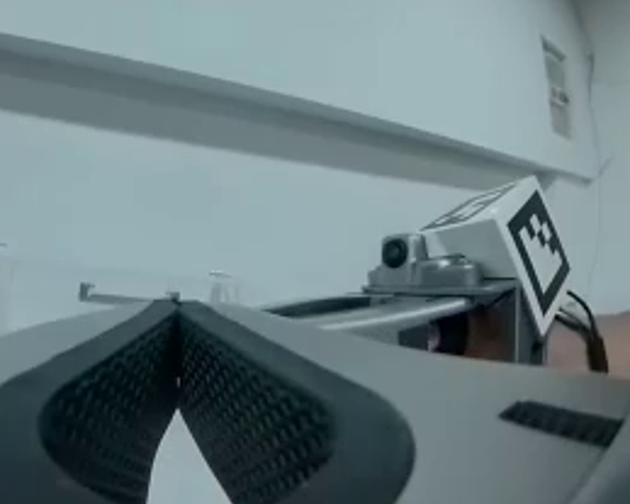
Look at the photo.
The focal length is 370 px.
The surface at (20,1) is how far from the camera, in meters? It's 0.489 m away.
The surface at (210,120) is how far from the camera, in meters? It's 0.967 m away.
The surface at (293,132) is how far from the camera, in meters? It's 1.138 m away.
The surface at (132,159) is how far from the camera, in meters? It's 0.858 m away.
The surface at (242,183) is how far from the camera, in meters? It's 1.060 m away.
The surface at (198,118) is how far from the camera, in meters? It's 0.944 m away.
